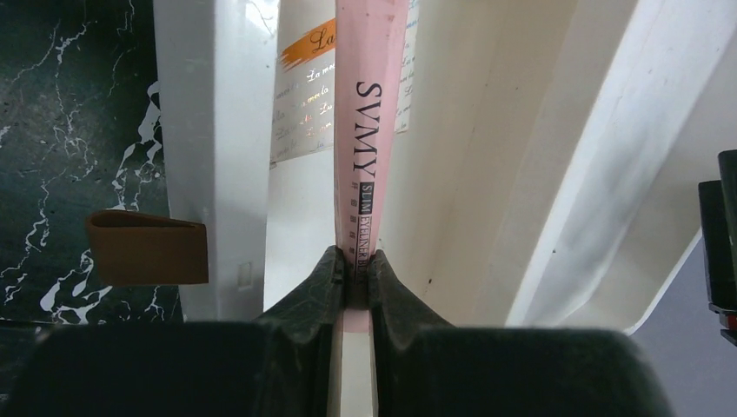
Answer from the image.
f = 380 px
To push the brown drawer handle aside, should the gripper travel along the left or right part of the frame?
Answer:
left
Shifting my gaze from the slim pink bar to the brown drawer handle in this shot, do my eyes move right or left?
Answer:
left
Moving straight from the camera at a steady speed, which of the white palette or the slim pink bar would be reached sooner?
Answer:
the slim pink bar
